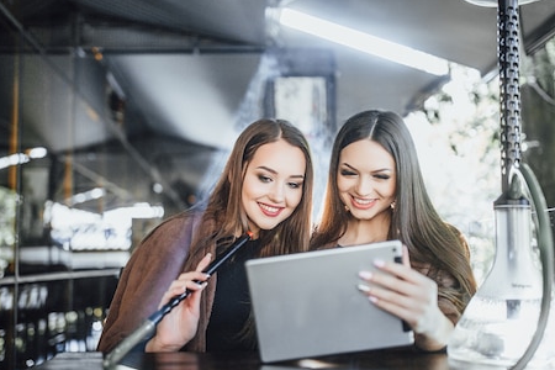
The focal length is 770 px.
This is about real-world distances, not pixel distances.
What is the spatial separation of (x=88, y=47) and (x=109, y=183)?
3.51ft

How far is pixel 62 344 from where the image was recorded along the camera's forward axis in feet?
14.4

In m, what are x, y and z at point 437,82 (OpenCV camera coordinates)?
(0.46, -0.30, 2.20)

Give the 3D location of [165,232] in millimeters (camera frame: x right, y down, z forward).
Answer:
(-277, 118, 1906)

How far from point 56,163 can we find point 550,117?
109 inches

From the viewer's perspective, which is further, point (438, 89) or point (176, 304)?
point (438, 89)

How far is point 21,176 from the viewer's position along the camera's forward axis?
156 inches

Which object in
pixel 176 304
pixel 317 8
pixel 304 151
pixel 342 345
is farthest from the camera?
pixel 317 8

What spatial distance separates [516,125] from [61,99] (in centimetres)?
362

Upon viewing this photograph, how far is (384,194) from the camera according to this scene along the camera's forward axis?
1793mm

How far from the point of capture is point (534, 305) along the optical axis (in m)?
1.31

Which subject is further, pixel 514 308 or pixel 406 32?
pixel 406 32

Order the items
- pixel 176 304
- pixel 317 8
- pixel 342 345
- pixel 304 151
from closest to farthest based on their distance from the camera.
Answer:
pixel 342 345
pixel 176 304
pixel 304 151
pixel 317 8

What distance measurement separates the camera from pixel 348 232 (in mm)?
1785

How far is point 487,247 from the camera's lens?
1772mm

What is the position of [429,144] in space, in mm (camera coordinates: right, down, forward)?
(382, -101, 1915)

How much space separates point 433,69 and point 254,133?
2.20 feet

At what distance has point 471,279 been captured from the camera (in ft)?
5.74

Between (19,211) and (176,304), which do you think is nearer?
(176,304)

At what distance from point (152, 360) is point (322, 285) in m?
0.35

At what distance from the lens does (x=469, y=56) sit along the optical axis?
2.28 metres

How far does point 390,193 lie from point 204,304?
502 mm

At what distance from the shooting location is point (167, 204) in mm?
2750
